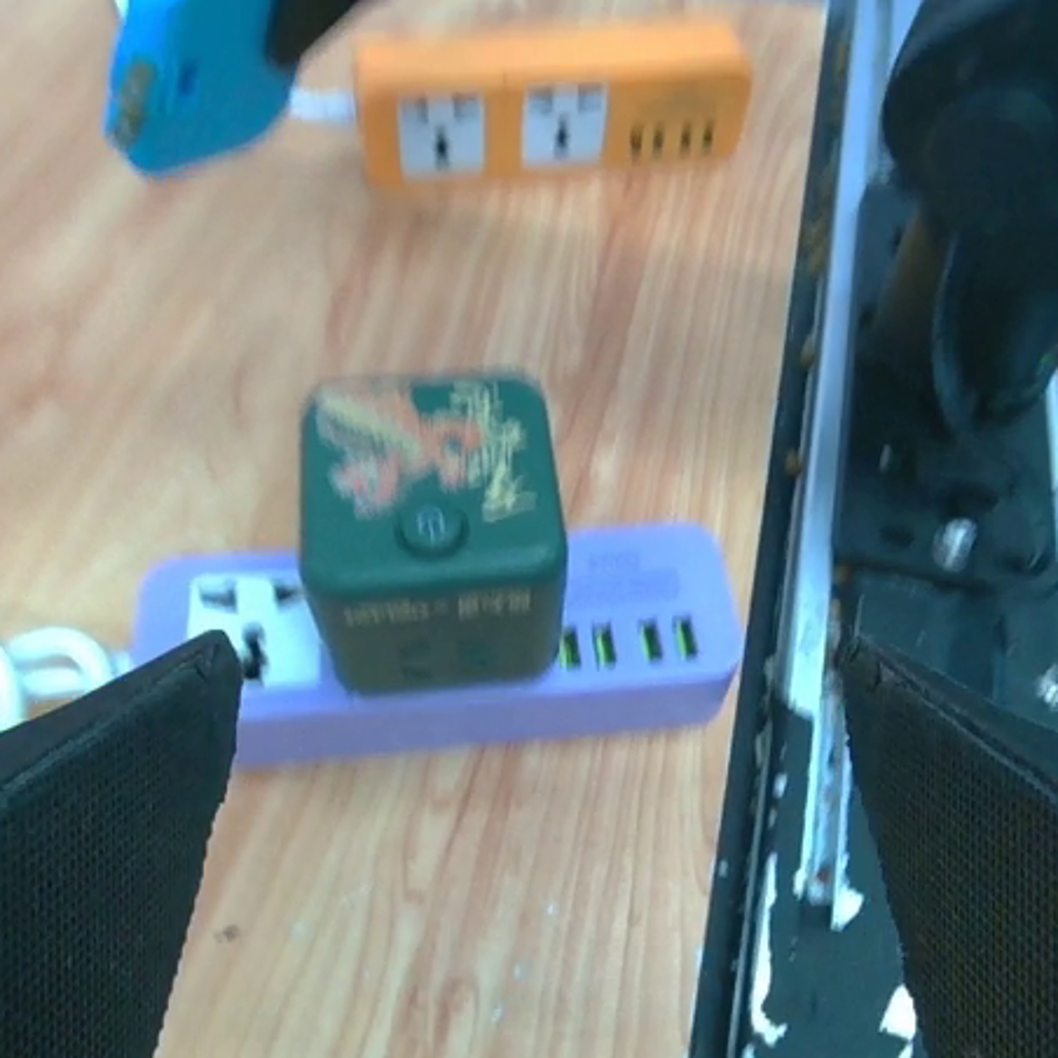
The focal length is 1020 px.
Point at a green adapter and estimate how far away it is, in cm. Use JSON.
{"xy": [436, 537], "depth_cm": 20.8}
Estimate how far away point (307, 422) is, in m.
0.23
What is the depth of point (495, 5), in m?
0.50
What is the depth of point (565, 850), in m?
0.27
